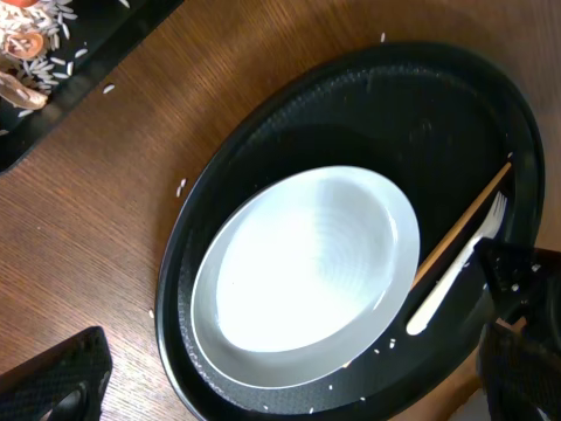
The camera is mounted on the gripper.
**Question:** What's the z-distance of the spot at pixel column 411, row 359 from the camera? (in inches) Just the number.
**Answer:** 15.4

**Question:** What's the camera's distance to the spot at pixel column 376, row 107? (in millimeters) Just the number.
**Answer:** 262

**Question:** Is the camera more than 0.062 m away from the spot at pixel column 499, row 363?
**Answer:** Yep.

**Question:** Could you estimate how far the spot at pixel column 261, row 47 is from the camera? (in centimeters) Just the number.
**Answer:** 22.3

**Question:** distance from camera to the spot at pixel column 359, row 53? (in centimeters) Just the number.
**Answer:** 23.4

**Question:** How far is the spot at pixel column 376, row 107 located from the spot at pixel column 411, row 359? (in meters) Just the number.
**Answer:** 0.272

